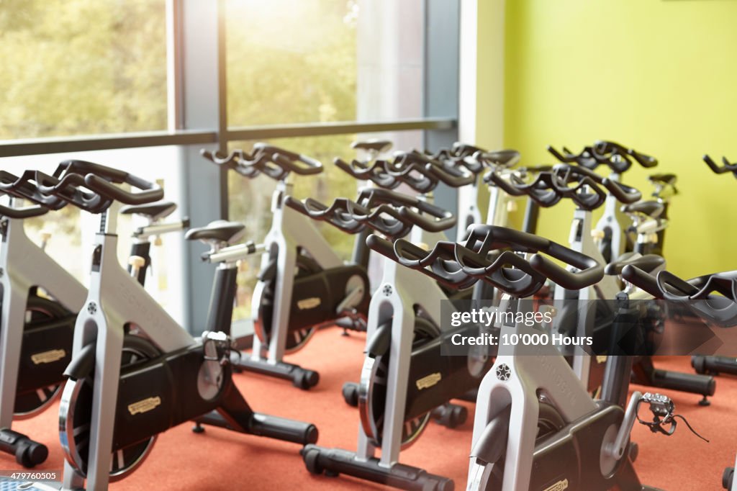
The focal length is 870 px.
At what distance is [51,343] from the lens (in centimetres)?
328

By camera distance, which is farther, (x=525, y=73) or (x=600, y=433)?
(x=525, y=73)

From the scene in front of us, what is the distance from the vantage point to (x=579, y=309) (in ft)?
11.0

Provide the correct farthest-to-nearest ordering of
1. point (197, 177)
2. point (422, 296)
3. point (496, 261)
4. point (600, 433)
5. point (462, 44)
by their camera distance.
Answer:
1. point (462, 44)
2. point (197, 177)
3. point (422, 296)
4. point (600, 433)
5. point (496, 261)

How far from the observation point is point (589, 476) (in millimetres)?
2283

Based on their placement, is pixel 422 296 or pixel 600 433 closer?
pixel 600 433

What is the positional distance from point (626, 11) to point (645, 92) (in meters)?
0.51

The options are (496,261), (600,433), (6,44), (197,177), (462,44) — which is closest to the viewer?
(496,261)

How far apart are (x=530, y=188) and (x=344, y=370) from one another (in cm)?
150

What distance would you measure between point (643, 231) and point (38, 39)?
2749mm

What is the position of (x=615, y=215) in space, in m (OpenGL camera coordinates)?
(1.18, 0.14, -4.14)

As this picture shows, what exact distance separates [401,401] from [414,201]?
68cm

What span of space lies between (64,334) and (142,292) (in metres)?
0.68

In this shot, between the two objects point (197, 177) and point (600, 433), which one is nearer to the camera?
point (600, 433)

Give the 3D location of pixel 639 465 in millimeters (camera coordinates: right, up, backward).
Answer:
(969, -786, -3107)

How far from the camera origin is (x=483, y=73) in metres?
5.65

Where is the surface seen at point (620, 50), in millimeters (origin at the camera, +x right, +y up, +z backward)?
(1526, 1185, -5273)

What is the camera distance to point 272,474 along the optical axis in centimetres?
307

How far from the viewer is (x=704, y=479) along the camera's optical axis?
9.79 feet

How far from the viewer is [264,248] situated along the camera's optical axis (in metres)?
3.36

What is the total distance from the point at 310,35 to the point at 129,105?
1286 millimetres

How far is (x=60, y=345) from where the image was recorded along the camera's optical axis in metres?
3.31

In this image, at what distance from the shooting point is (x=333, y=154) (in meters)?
5.29
